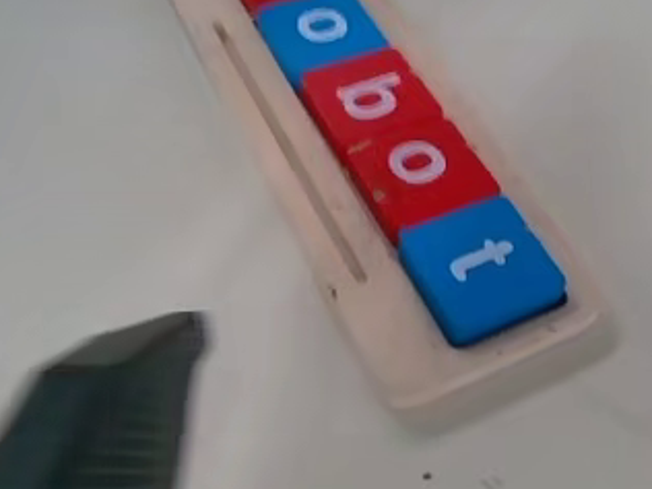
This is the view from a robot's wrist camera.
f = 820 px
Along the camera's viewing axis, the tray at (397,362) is 18.7 centimeters out.
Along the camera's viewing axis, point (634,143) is 21.9 centimeters out.
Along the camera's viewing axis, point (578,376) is 17.9 centimeters out.
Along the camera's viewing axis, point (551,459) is 16.9 centimeters out.
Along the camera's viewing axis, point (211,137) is 23.3 centimeters out.
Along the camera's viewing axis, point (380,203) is 20.2 centimeters out.
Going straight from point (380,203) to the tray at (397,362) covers 4.0 centimeters.
